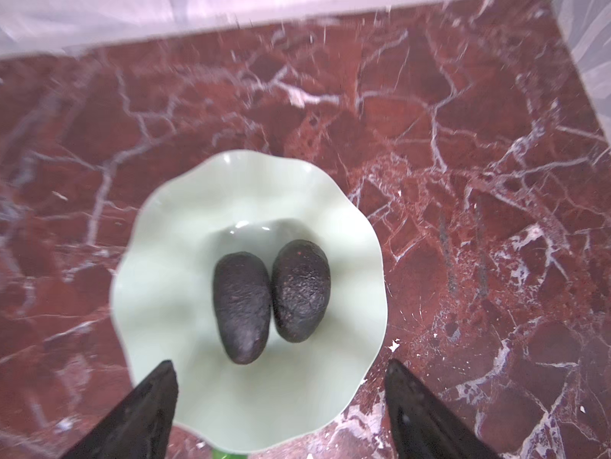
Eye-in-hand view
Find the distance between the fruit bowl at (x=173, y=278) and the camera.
The distance between the lens and the fruit bowl at (x=173, y=278) is 22.8 centimetres.
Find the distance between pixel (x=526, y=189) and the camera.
The distance between the lens and pixel (x=526, y=189) is 37.4 centimetres.
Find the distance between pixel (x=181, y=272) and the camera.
The distance between the lens and pixel (x=181, y=272) is 23.7 centimetres.
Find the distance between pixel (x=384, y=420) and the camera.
The distance between the lens and pixel (x=384, y=420) is 28.5 centimetres.
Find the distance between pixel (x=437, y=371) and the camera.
The distance between the lens and pixel (x=437, y=371) is 30.6 centimetres.
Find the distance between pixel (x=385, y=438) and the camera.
The distance between the lens and pixel (x=385, y=438) is 28.2 centimetres.
